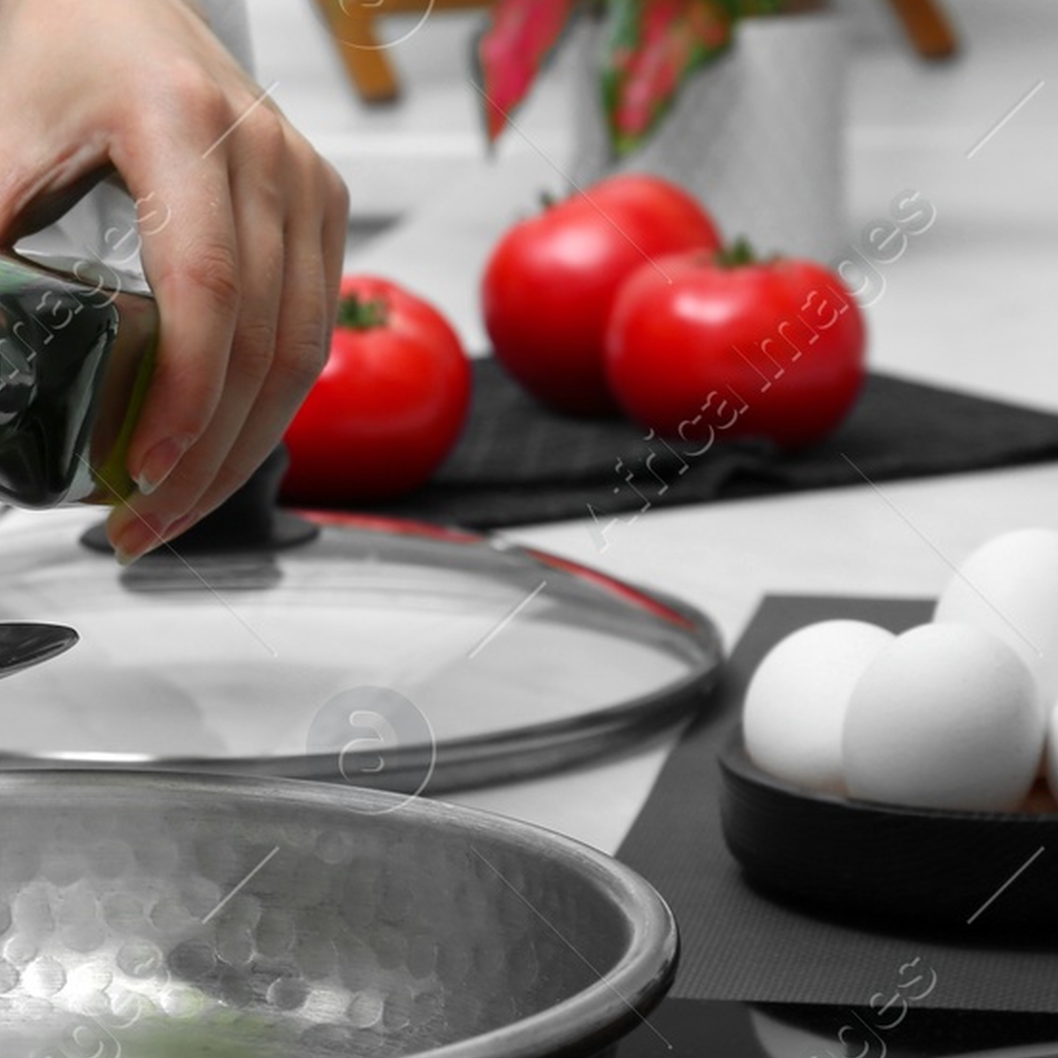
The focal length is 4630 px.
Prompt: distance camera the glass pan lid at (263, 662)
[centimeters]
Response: 109.1

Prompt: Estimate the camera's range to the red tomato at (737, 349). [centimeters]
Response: 141.6

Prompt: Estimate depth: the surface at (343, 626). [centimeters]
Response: 111.1

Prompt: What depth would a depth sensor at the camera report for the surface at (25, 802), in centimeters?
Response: 89.0

